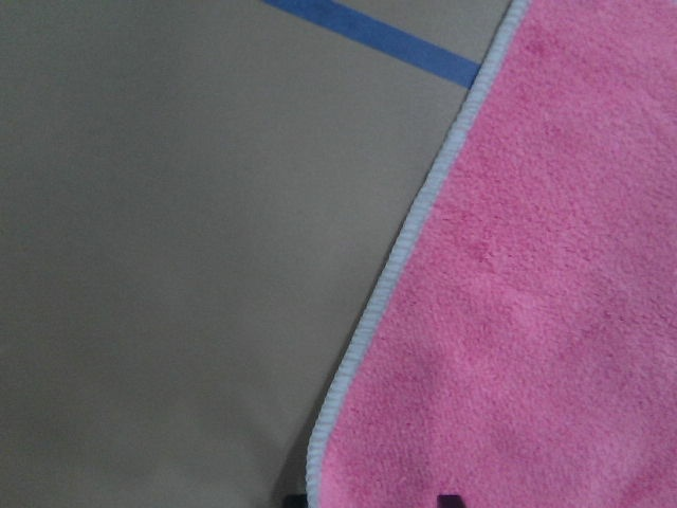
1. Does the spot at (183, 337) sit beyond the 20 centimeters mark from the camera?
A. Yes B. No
B
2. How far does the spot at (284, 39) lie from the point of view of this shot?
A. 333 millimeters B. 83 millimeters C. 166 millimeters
C
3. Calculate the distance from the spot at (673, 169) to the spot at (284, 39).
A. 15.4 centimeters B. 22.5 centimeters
A
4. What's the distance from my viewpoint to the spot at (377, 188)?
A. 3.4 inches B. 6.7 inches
B
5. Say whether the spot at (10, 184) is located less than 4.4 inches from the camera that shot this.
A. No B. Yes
A
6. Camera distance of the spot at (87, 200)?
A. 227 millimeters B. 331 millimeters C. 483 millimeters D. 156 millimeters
D
